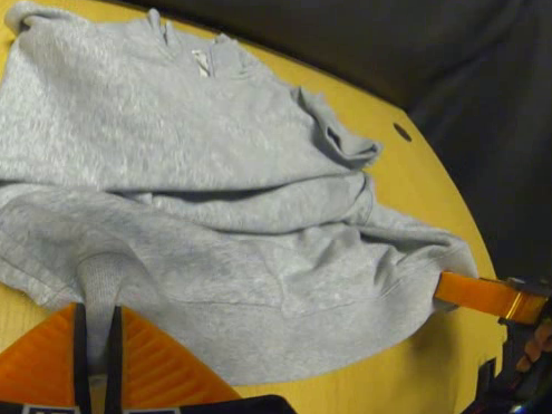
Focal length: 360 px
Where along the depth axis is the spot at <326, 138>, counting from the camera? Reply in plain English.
It's 34 cm away.
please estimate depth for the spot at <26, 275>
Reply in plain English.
13 cm.
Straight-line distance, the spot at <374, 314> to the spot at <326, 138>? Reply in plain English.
approx 18 cm
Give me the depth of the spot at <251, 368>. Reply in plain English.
I'd estimate 17 cm.
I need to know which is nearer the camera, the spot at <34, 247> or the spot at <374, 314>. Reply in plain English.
That's the spot at <34, 247>.
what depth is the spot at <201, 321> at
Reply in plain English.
17 cm from the camera.
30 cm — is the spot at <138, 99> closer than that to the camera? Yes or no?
Yes.
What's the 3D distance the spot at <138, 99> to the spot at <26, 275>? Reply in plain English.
Approximately 14 cm.
